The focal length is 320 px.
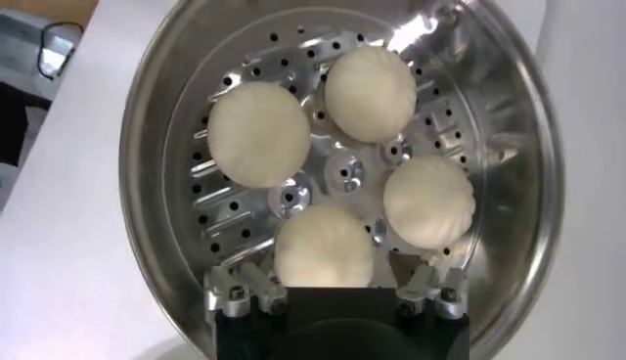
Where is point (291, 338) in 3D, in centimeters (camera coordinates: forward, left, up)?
(12.8, 1.0, -6.3)

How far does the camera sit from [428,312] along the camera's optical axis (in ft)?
0.489

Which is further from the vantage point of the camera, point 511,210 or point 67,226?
point 67,226

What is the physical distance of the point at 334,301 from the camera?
0.154 meters

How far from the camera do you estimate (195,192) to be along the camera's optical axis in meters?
0.243

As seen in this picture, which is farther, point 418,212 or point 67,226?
point 67,226

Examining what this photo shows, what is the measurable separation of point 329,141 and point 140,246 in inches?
6.06

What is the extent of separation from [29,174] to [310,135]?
1.044ft

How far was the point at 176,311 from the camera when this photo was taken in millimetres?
203

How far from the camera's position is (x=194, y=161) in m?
0.242

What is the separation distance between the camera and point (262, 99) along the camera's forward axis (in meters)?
0.220

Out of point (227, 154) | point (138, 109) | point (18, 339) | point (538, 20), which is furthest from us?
point (538, 20)

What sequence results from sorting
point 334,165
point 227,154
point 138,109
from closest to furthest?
1. point 138,109
2. point 227,154
3. point 334,165

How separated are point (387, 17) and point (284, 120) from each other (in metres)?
0.138

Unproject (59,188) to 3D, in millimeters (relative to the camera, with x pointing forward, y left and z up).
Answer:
(348, 283, -8)

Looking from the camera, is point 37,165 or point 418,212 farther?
point 37,165

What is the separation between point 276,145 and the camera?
0.222 m

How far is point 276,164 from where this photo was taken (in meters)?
0.224

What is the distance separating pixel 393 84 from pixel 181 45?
14.8 cm

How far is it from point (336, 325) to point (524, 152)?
0.202 meters

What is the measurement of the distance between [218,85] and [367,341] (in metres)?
0.209

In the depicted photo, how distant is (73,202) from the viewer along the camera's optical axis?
1.149ft

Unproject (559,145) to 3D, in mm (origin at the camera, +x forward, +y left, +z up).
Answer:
(233, -179, 27)
